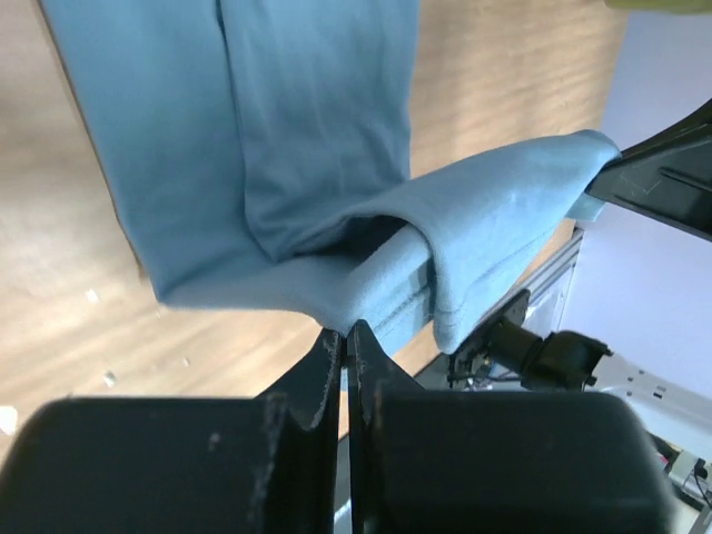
<question>The surface at (169, 160) — depth in inches?</question>
<answer>roughly 8.6 in</answer>
<question>How far from the surface at (94, 322) is the surface at (446, 109) in inches?</question>
<answer>roughly 12.0 in</answer>
<question>Give the range difference of the surface at (537, 26) relative to the surface at (446, 109). [inches]</question>
<answer>roughly 2.2 in</answer>
<question>Is the surface at (679, 108) more in the foreground than the surface at (94, 322)? (Y/N)</question>
<answer>N</answer>
<question>How far do you reckon the surface at (537, 26) is from the surface at (679, 108) in inches?</question>
<answer>roughly 13.0 in</answer>
<question>Please tell me the depth of the surface at (38, 148) as seen from the camera. [inches]</question>
<answer>roughly 7.1 in</answer>
<question>So how far away from us is the surface at (600, 30) in this picture in inches?</question>
<answer>roughly 21.0 in</answer>
